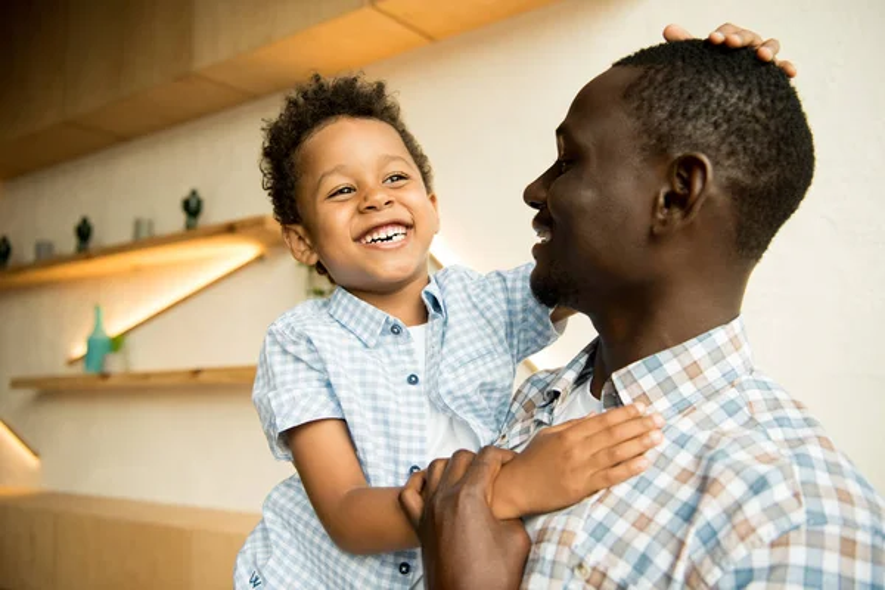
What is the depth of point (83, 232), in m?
4.30
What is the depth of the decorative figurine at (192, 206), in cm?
372.7
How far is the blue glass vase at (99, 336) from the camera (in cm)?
415.6
